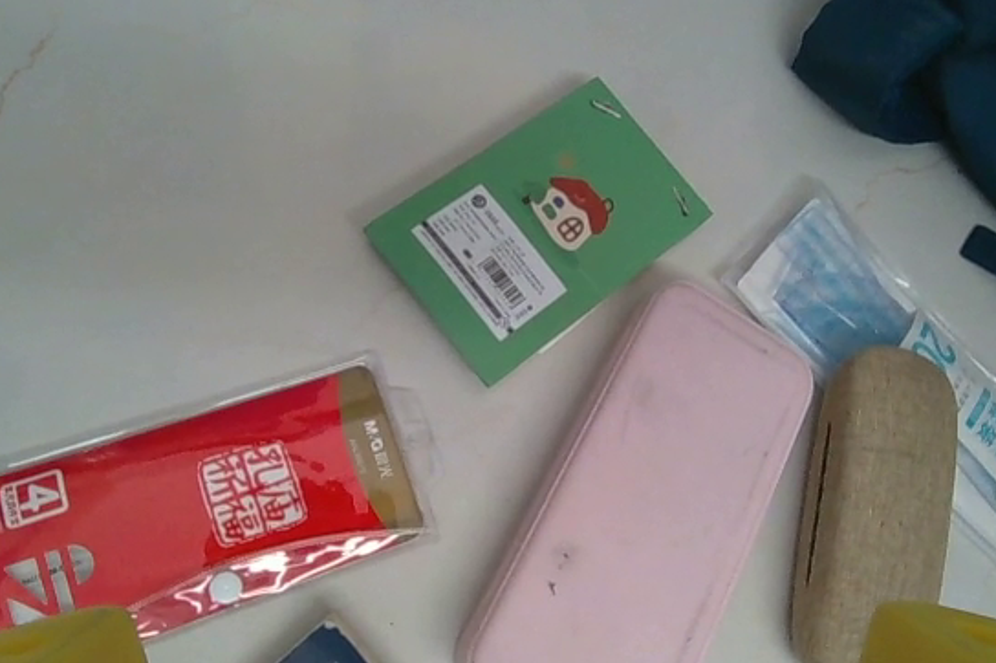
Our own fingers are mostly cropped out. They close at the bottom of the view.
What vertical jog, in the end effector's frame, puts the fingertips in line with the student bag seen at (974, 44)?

For the arm to point straight at the student bag seen at (974, 44), its up/down shift in gripper coordinates is 6.5 cm up.

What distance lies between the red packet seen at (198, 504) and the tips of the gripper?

Around 22.5 cm to the red packet seen at (198, 504).

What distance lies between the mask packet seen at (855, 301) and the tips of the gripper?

Around 35.1 cm to the mask packet seen at (855, 301).

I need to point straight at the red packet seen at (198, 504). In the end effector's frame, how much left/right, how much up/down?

To center the red packet seen at (198, 504) on the tool axis, the gripper moves 11.9 cm left and 9.9 cm down.

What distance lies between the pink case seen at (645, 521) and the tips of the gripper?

Around 21.7 cm to the pink case seen at (645, 521).

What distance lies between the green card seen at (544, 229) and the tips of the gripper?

Around 26.3 cm to the green card seen at (544, 229).

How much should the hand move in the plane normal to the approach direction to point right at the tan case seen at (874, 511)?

To line the gripper up with the tan case seen at (874, 511) in its own frame, it should move 16.6 cm right and 12.0 cm down.

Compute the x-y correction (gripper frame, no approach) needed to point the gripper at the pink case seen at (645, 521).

To center the pink case seen at (645, 521) on the tool axis, the gripper moves 6.2 cm right and 11.3 cm down.

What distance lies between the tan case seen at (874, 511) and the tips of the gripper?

Around 27.9 cm to the tan case seen at (874, 511).

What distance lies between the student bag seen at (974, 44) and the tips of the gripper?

Around 41.9 cm to the student bag seen at (974, 44).

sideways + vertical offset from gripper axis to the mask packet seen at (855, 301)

Aligning the claw with the mask packet seen at (855, 301) in the gripper frame takes 19.0 cm right and 5.8 cm down.

